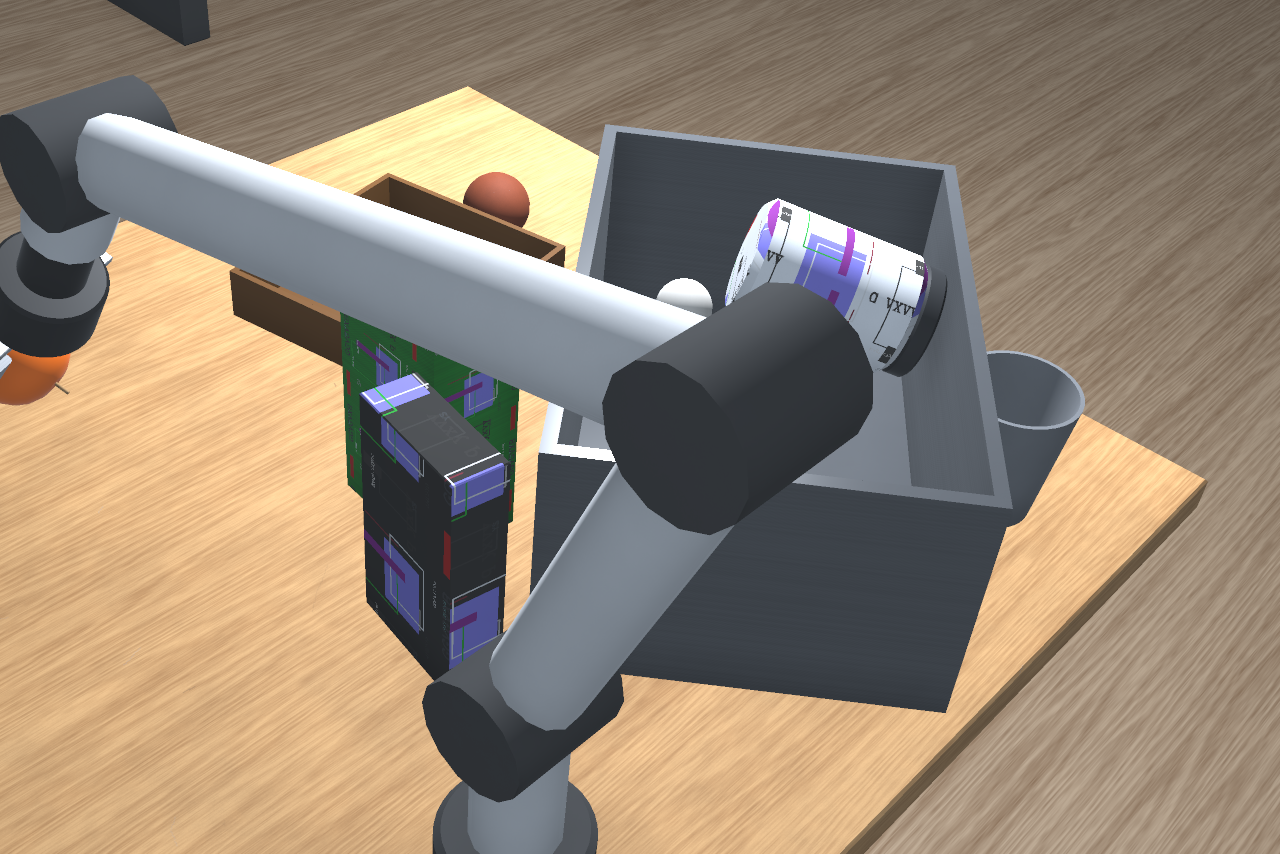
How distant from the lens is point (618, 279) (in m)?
1.199

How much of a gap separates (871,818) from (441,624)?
27.0 cm

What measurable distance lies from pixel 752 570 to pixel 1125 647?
3.973ft

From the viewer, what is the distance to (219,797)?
0.841 metres

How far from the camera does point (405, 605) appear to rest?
2.995 feet

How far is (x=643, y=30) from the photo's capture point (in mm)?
3215

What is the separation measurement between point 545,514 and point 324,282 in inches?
9.58

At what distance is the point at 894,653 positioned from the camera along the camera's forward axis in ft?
2.974

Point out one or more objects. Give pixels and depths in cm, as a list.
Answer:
- box (432, 523): 83.9 cm
- jar (849, 278): 102.1 cm

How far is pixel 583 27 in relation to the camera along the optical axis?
320.0 cm

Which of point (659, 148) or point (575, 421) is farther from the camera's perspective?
point (659, 148)

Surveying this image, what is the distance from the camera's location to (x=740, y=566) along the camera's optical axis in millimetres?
872

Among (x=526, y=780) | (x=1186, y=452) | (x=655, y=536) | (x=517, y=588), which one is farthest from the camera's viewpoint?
(x=1186, y=452)

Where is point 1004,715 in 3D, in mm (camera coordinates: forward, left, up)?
(1827, -437, -346)

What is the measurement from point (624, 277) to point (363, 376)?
296mm

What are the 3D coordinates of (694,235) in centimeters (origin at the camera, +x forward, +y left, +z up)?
(116.8, -4.2, 14.7)

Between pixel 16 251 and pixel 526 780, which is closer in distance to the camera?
pixel 526 780

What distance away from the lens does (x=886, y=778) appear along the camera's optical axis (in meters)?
0.893
